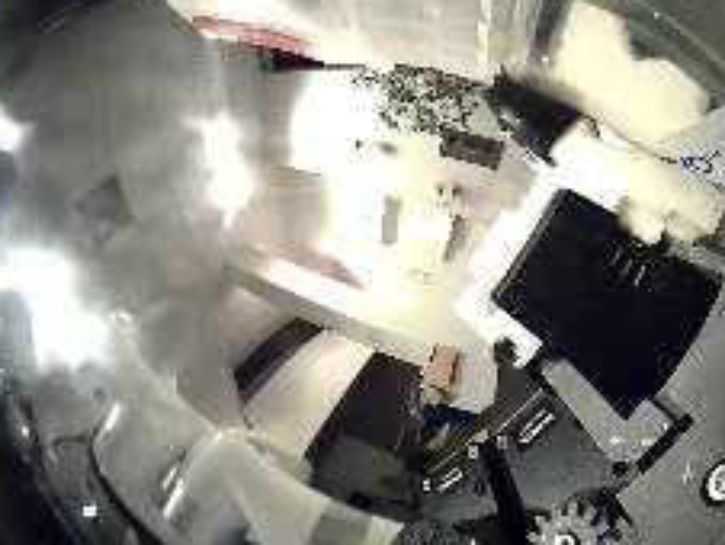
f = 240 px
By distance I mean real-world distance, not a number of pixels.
Q1. Judging from the image, how far is the point at column 290, row 94 from the point at column 457, row 229?
A1. Roughly 3.30 meters in a straight line.

Q2. How far away from the viewer does the point at column 222, row 299 sit?
A2. Around 4.16 meters.

Q3. Any idea how far the point at column 338, row 97 is from the point at column 222, row 299?
A3. It comes to 3.72 meters.

Q4. Which object lies further away from the lens, the point at column 274, row 264 or the point at column 338, row 97?
A4. The farther one is the point at column 274, row 264.

Q5. Which one's further back, the point at column 290, row 94 or the point at column 437, row 373?
A5. That would be the point at column 290, row 94.

Q6. What's the distance between the point at column 437, row 373 and the point at column 274, row 136?
A6. I'd say 4.14 meters.

